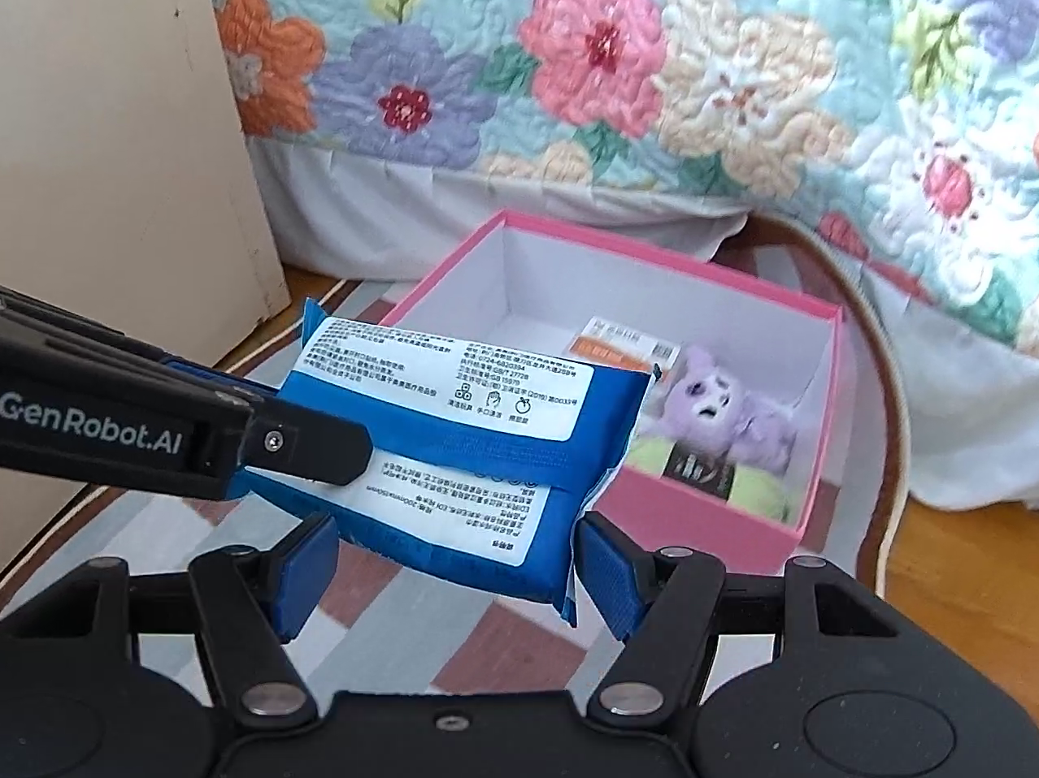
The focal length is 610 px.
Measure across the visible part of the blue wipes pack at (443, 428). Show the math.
Actual size: about 6.4 cm
Endpoints: (400, 563), (472, 341)
Apparent size = sqrt((472 - 400)^2 + (563 - 341)^2) = 233 px
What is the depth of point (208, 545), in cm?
40.8
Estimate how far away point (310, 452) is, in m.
0.145
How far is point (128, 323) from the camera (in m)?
0.446
